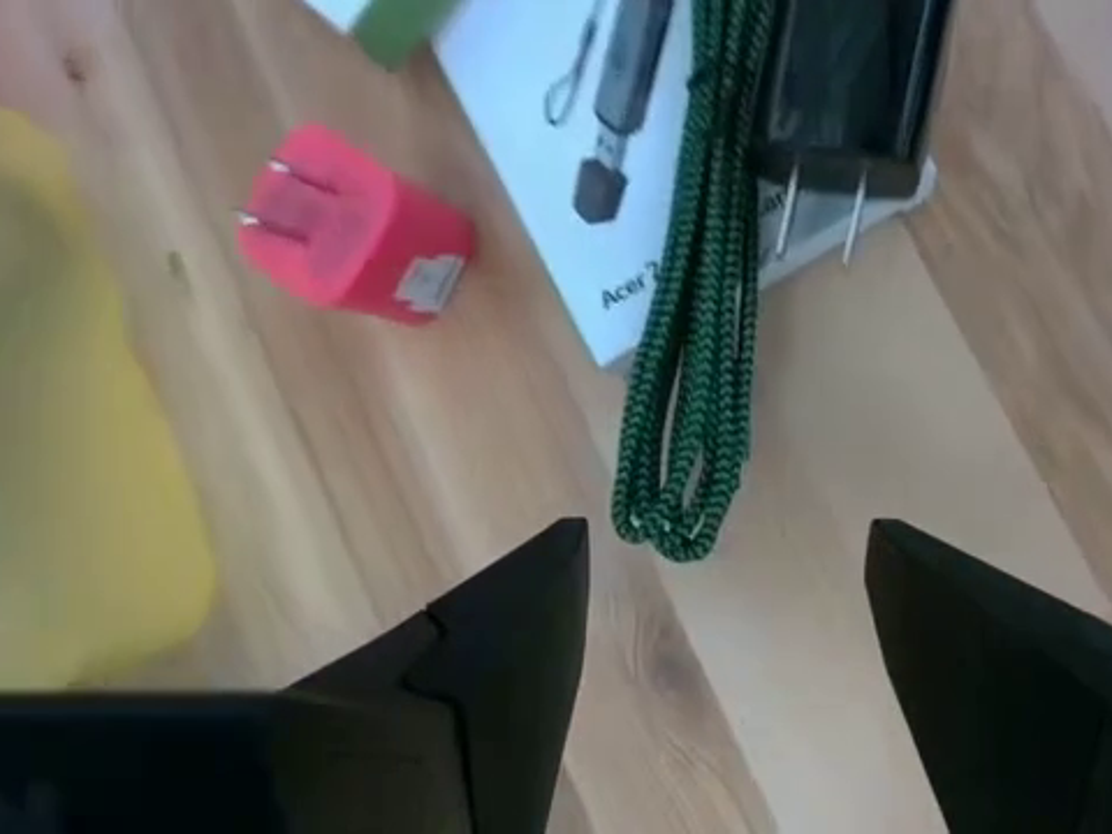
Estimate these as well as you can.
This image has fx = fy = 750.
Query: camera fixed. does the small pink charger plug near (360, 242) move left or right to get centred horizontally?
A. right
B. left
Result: A
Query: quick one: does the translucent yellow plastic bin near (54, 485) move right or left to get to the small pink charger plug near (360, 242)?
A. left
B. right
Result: B
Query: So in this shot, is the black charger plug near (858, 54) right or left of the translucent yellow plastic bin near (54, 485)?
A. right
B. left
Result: A
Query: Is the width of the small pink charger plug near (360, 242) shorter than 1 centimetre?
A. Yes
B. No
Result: B
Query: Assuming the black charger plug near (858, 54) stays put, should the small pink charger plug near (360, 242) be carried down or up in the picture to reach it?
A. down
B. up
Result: B
